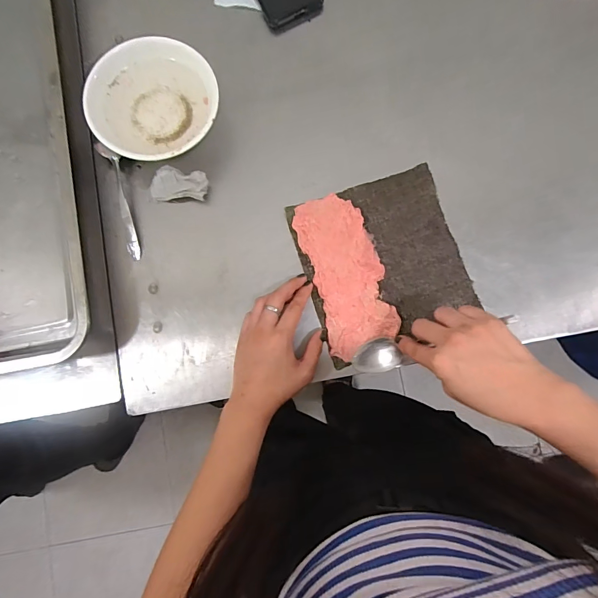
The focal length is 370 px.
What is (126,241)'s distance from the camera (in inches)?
16.88

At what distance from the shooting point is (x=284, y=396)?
1.234 ft

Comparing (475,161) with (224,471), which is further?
(475,161)

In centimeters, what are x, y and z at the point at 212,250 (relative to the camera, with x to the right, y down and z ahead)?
(-10.3, -5.8, 43.8)

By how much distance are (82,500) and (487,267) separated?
1.405 metres

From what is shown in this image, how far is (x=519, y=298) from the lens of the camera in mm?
424

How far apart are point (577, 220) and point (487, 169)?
0.401 ft

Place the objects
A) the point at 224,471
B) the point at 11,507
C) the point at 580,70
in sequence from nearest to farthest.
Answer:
1. the point at 224,471
2. the point at 580,70
3. the point at 11,507

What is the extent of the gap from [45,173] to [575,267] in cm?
63.8

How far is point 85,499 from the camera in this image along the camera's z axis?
1217mm

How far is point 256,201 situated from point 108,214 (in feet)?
0.573

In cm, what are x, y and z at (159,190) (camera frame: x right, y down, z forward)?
(-16.7, -13.0, 43.9)

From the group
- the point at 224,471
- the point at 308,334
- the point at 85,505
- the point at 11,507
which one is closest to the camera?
the point at 224,471

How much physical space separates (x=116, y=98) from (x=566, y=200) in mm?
545

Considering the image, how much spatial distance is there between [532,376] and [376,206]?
9.67 inches

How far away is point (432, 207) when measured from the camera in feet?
1.441

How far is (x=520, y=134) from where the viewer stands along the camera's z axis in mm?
448

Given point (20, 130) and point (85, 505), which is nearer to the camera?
point (20, 130)

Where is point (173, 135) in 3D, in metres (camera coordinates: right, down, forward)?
(-0.149, -0.194, 0.437)

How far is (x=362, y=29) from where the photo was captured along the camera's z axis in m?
0.469

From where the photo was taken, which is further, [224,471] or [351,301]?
[351,301]

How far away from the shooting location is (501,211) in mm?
441

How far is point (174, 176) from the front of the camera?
0.437 m
